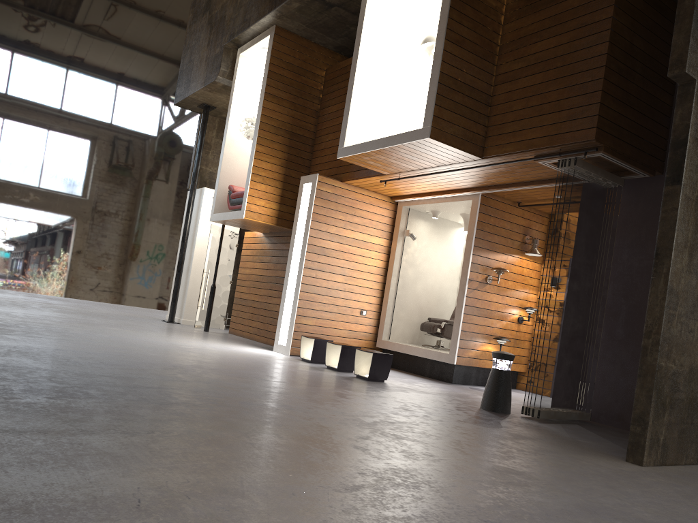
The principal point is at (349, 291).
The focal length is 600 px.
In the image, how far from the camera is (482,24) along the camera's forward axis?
24.9 ft

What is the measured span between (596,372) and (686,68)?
3.67 meters

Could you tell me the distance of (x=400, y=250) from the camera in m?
11.0

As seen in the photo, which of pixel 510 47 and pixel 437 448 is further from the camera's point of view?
pixel 510 47

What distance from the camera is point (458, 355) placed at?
30.7 ft

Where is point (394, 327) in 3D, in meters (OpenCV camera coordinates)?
(0.83, 0.65, 11.00)

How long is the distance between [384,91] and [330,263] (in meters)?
2.96

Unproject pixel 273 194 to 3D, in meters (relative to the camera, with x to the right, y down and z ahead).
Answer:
(-1.37, -1.77, 11.00)

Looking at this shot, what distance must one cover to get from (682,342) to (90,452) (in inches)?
183

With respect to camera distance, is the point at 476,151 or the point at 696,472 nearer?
the point at 696,472

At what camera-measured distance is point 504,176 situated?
27.4 feet

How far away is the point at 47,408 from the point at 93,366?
2.00 m

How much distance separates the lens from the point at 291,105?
36.3 ft

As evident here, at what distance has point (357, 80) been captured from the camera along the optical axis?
28.8 ft

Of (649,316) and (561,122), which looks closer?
(649,316)

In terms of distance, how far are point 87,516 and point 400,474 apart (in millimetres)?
1790

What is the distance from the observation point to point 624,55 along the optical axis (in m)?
6.60

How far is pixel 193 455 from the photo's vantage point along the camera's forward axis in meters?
3.16

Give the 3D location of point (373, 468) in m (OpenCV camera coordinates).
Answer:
(0.14, 1.02, 3.49)

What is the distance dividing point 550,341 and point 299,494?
4.68 m

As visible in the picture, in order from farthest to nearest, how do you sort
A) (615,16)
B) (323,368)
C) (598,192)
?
(323,368), (598,192), (615,16)

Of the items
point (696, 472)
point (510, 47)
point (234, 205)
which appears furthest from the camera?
point (234, 205)

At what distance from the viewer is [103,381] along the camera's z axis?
4.95 m
